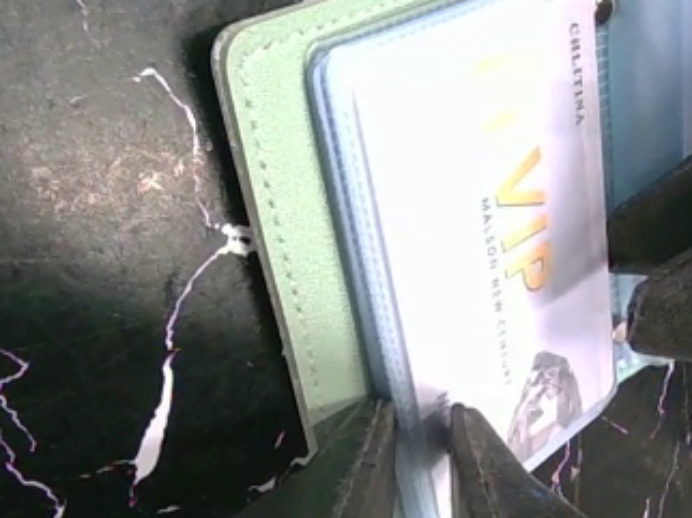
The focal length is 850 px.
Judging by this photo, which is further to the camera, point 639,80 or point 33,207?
point 639,80

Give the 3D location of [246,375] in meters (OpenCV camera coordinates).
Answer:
(-0.016, 0.018, 0.134)

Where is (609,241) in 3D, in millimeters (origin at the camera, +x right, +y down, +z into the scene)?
(53, -4, 166)

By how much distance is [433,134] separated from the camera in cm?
13.1

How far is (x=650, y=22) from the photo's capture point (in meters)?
0.157

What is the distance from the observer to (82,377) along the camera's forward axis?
0.388 ft

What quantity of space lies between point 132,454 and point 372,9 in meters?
0.074

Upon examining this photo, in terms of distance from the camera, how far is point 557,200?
0.500 ft

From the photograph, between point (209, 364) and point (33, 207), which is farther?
point (209, 364)

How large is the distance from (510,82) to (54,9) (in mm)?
70

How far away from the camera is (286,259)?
128 mm

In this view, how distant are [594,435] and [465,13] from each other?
11.6 centimetres

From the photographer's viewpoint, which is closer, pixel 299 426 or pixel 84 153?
pixel 84 153

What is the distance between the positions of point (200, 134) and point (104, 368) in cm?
3.5

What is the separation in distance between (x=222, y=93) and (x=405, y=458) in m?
0.072

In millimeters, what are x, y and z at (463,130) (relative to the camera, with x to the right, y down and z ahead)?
(19, -20, 135)

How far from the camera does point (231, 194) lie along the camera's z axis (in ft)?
0.411

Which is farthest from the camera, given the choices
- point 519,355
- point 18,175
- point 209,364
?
point 519,355

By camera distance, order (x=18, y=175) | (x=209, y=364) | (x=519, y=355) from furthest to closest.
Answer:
(x=519, y=355) → (x=209, y=364) → (x=18, y=175)

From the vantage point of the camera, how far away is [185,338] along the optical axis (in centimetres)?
12.6

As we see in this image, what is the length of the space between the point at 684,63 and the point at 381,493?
104 millimetres

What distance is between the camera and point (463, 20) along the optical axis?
13.0cm

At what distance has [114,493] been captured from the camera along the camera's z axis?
125 mm
